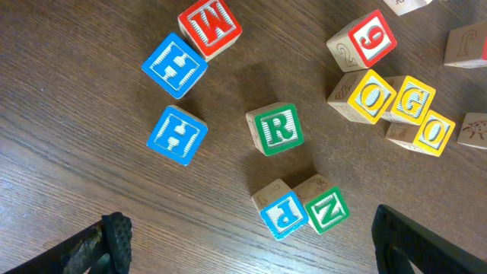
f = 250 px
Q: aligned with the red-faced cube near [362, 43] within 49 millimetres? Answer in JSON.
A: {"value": false}
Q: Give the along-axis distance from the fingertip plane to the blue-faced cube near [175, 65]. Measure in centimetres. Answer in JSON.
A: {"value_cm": 8.7}
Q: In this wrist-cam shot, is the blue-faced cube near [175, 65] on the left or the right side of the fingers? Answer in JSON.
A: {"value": "left"}
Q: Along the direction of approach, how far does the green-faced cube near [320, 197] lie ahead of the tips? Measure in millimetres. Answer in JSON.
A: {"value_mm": 77}
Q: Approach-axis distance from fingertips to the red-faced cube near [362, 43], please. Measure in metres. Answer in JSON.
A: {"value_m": 0.115}
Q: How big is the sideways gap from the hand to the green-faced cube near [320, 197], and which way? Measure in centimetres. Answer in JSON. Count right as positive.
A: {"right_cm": 5.9}
